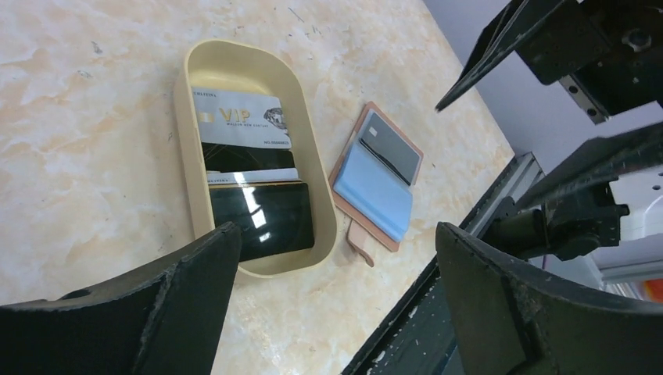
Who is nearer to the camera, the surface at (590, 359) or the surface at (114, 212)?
surface at (590, 359)
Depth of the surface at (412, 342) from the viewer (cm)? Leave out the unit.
32.7
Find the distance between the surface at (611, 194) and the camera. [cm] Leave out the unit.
37.2
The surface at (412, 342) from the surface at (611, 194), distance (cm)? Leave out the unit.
27.6
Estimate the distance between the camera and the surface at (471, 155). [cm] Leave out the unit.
54.6
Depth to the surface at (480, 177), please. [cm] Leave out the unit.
53.9
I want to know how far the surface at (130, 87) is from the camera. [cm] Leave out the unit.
25.1
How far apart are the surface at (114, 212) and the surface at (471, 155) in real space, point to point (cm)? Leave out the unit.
49.3
